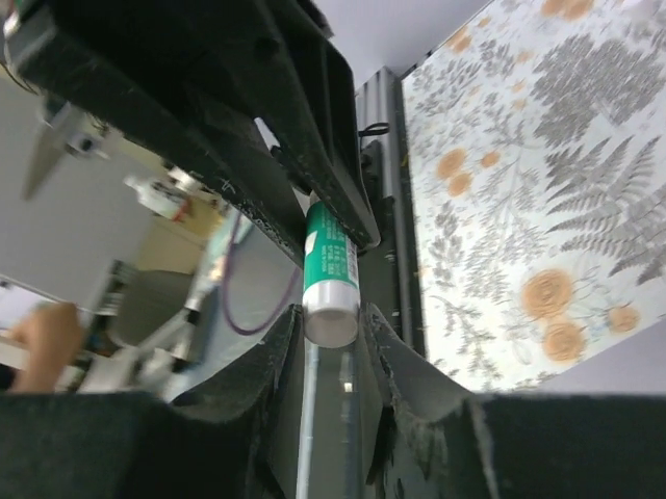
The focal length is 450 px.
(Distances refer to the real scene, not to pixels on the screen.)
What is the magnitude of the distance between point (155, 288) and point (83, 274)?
708 millimetres

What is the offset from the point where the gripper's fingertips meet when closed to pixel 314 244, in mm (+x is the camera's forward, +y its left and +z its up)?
(14, 6, 22)

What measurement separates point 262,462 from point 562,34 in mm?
529

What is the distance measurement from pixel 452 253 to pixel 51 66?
36.8 cm

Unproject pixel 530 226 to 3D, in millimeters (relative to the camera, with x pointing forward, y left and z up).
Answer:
(377, -166, 20)

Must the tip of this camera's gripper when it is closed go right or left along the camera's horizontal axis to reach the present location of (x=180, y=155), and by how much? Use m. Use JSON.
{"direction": "left", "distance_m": 0.051}

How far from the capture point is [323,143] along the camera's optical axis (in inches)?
6.27

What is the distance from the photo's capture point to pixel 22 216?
2.11 metres

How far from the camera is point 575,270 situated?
32.5 cm

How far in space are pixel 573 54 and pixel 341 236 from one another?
40.4 centimetres

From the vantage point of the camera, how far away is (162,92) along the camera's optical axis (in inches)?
5.68

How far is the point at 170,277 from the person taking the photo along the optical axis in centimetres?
184.6

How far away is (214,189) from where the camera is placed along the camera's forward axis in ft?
0.53

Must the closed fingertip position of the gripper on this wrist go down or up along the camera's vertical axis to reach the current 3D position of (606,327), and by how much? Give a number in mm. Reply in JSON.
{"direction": "down", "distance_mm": 31}

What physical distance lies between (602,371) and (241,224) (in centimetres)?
77.3

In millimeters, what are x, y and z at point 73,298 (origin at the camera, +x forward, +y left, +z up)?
(2168, 1259, -240)

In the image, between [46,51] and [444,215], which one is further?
[444,215]

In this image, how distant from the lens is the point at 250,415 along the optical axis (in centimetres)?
7.0

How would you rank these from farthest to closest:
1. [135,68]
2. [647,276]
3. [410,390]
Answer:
[647,276] > [135,68] > [410,390]

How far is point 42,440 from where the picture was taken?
31mm

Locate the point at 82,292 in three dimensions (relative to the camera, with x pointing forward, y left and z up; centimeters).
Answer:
(220.5, 123.4, -21.3)

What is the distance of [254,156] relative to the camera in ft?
0.59

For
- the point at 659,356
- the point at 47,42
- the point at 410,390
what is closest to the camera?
the point at 410,390

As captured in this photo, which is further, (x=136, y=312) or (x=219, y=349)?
(x=136, y=312)

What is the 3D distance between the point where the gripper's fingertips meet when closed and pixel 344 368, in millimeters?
332

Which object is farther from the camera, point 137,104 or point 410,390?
point 137,104

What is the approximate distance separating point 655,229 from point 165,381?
0.80 metres
